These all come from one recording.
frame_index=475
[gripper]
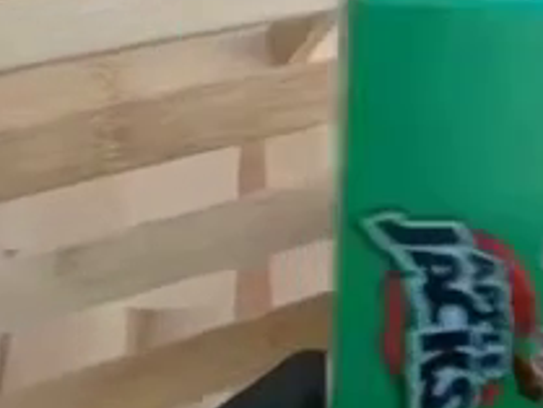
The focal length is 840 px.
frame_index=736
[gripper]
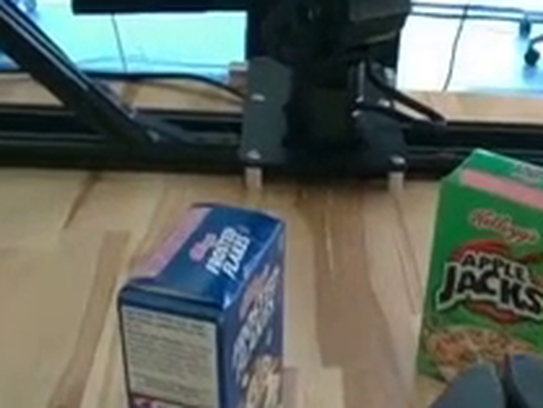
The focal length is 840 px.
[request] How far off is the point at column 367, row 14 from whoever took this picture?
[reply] 579 millimetres.
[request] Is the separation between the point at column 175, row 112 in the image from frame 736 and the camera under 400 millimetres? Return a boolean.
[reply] False
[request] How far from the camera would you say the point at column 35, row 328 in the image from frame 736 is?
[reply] 494 millimetres.
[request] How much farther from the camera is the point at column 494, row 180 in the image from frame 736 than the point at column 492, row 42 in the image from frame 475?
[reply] 316 millimetres.
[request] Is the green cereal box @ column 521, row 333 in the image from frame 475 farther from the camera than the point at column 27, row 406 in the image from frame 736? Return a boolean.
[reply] False
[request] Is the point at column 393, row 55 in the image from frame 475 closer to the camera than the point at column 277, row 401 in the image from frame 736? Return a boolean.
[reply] True
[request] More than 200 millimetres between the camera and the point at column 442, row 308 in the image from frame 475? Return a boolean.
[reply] False
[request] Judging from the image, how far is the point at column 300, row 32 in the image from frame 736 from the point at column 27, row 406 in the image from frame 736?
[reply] 306 millimetres.
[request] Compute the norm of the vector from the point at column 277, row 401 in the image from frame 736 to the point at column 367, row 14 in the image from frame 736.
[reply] 288 millimetres.
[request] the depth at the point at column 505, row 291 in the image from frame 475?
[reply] 77 millimetres.
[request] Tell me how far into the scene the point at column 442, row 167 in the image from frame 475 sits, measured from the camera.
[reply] 80 millimetres.
